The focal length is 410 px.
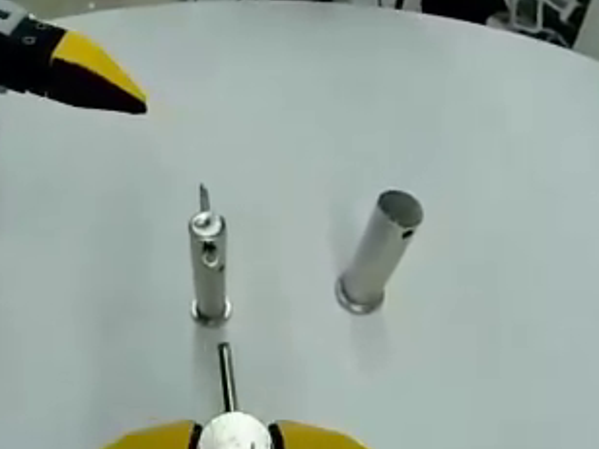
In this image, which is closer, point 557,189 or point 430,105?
point 557,189

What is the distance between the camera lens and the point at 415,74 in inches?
14.72

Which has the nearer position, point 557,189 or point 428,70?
point 557,189

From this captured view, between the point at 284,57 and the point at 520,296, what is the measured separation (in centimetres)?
27.7

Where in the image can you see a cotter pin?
(226, 370)

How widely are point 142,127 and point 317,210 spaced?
0.446 ft

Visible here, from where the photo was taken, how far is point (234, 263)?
0.676 ft

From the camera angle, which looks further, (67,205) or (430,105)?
(430,105)

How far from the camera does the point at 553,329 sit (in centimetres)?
20.9

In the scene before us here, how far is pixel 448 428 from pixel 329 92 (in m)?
0.258

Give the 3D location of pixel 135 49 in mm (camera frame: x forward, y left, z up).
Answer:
(345, 149, 170)

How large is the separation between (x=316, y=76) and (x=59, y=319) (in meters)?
0.275

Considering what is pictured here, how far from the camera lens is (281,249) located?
0.216 metres

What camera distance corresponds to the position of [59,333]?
164 mm

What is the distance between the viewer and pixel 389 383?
0.177 meters

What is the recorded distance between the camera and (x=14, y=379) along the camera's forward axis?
14.4 cm

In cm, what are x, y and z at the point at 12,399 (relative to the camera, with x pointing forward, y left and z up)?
(13.8, 12.4, -7.9)

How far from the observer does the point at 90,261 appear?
0.193 meters
